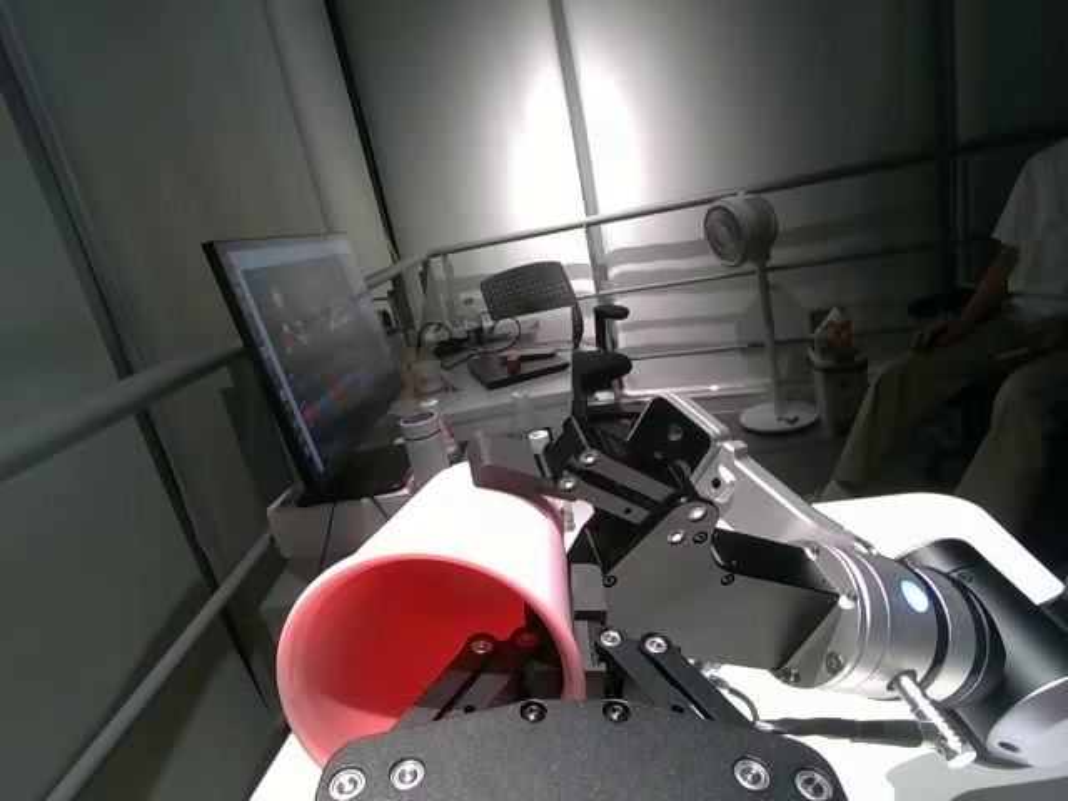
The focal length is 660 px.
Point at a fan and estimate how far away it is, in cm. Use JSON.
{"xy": [740, 224], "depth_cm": 247.4}
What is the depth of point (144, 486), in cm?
113.7
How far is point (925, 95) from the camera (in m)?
2.54
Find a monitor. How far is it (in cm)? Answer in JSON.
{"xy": [294, 291], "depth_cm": 104.1}
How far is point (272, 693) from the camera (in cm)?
143.3
